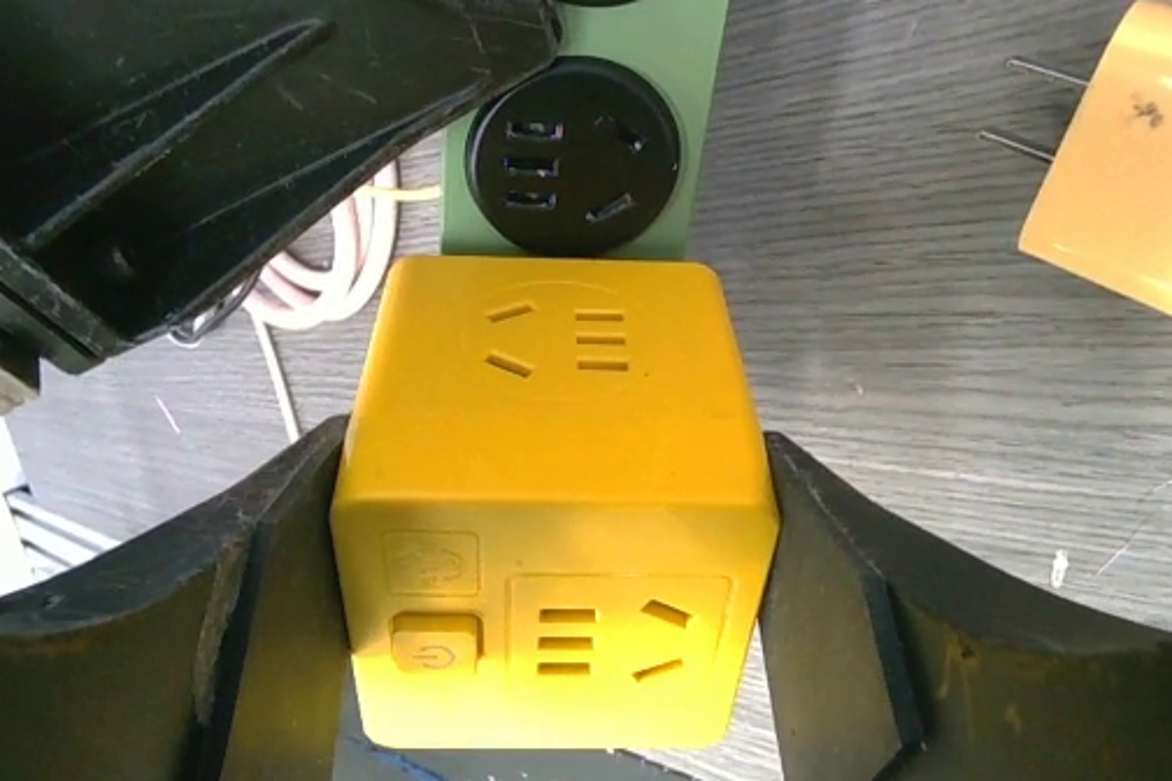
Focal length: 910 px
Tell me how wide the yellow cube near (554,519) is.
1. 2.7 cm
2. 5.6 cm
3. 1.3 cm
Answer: 2
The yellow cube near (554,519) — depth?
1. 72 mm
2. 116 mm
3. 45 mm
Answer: 2
